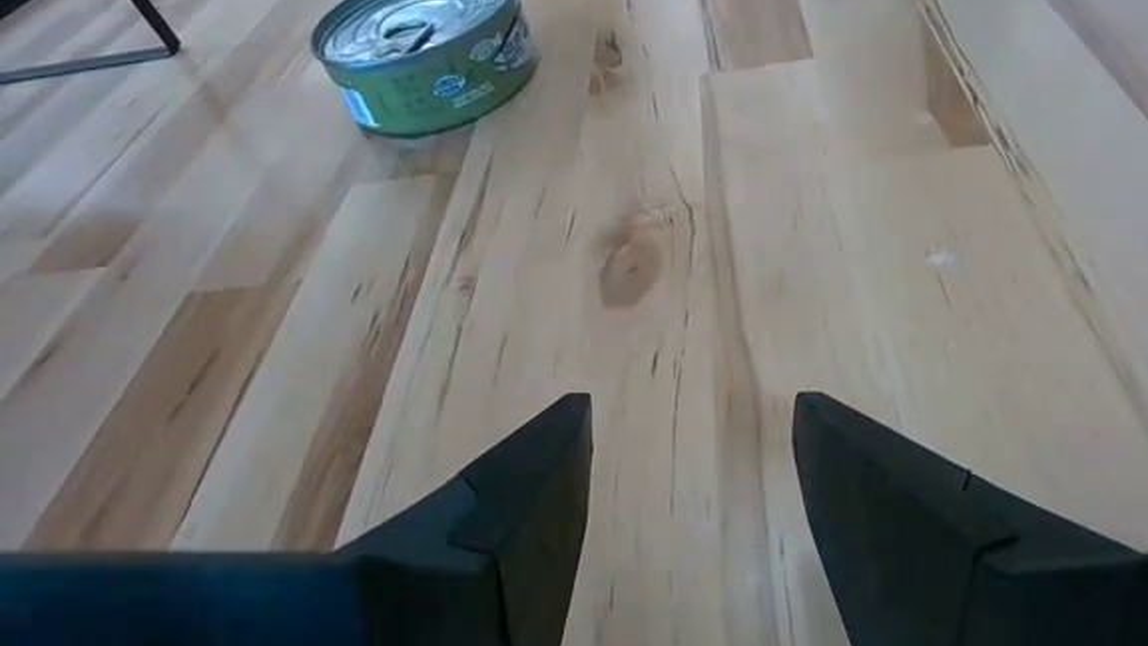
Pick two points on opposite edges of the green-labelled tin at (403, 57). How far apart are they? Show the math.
Real span ≈ 7.7 cm
Opposite edges: (333, 81), (524, 17)
Span in the image = √((524 - 333)² + (81 - 17)²) = 201 px
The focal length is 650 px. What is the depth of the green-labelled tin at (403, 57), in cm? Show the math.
Depth = focal length × real span / span in the image = 650 × 7.7 / 201 = 24.9 cm
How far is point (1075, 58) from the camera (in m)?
0.214
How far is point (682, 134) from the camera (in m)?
0.226
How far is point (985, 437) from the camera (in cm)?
13.6
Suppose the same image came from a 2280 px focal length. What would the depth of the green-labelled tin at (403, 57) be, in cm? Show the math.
Depth = focal length × real span / span in the image = 2280 × 7.7 / 201 = 87.3 cm
